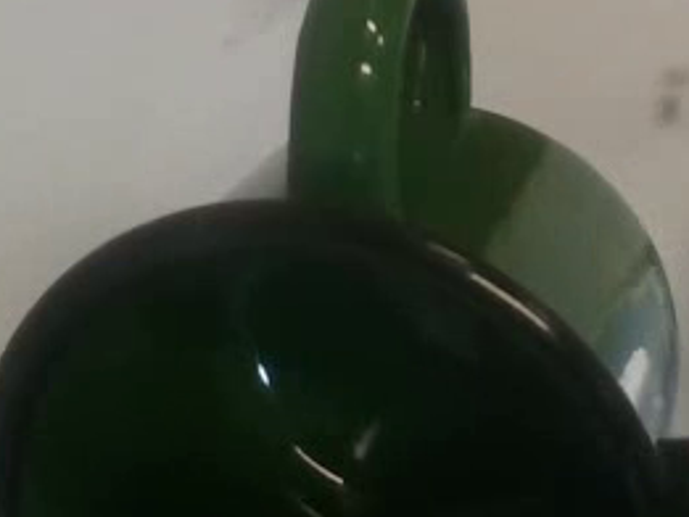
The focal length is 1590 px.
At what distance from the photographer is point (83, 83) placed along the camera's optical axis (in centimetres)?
45.0

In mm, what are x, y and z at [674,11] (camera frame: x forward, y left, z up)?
(411, -85, 64)

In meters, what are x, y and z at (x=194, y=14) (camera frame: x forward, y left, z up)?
(0.443, 0.042, 0.068)

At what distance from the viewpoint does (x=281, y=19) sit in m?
0.438

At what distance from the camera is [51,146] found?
452mm

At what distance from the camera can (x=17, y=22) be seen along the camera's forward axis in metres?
0.456

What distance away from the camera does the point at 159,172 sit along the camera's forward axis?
1.458 feet

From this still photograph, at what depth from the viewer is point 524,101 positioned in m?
0.420

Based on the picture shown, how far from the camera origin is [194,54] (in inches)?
17.42

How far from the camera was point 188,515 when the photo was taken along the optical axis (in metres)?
0.215

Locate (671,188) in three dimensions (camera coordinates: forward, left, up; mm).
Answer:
(410, -84, 18)

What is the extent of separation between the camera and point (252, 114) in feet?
1.438
